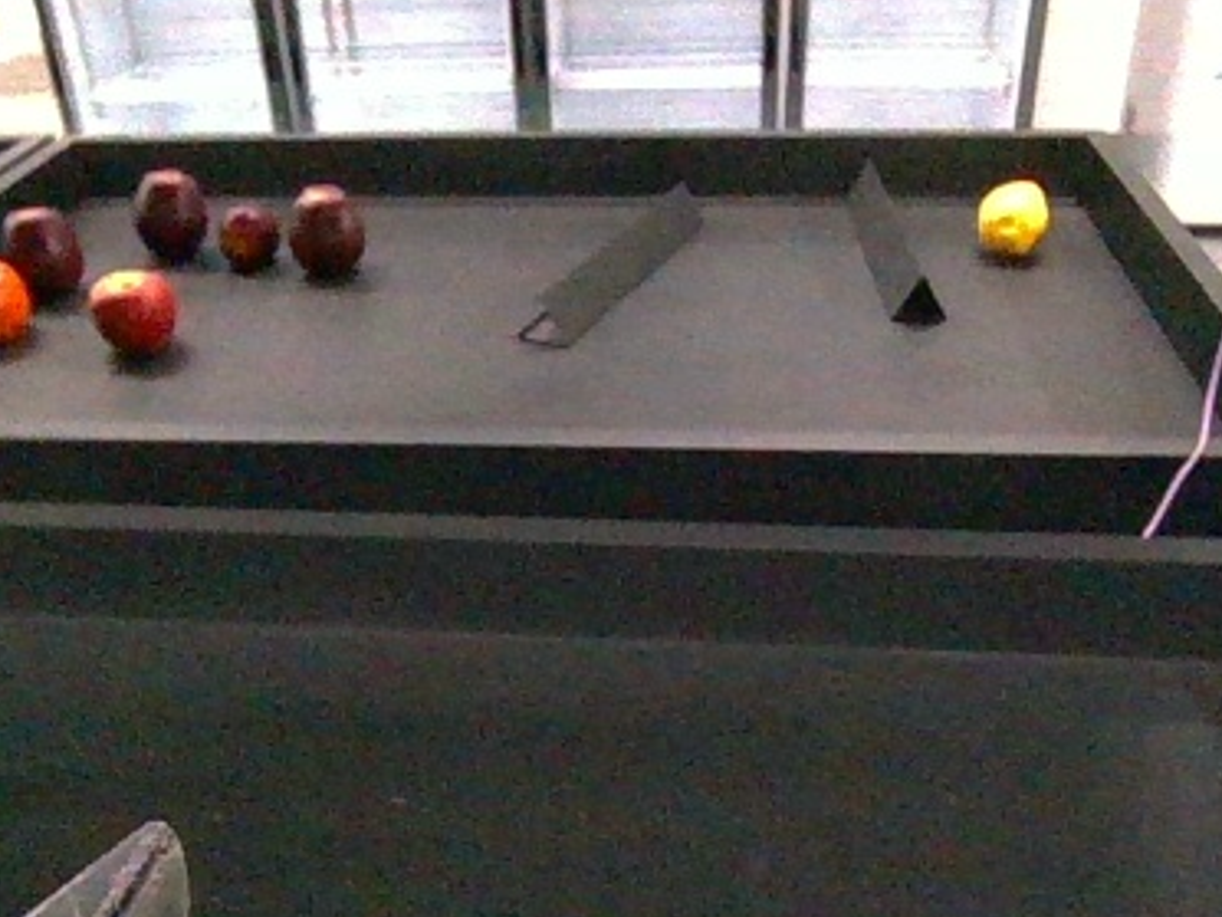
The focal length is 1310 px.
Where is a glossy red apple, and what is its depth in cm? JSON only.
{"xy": [129, 300], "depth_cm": 111.9}
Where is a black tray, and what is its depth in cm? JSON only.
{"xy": [714, 915], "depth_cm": 62.1}
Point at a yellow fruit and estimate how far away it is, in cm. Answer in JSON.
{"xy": [1013, 211], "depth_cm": 129.8}
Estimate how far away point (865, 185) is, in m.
1.429
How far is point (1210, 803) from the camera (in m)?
0.677
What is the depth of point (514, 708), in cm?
75.2
